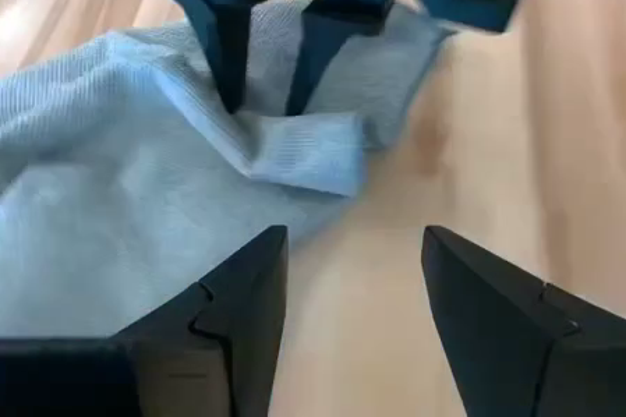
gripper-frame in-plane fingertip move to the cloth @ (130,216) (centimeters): left: 9.6; down: 3.3
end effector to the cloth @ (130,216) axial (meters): 0.086
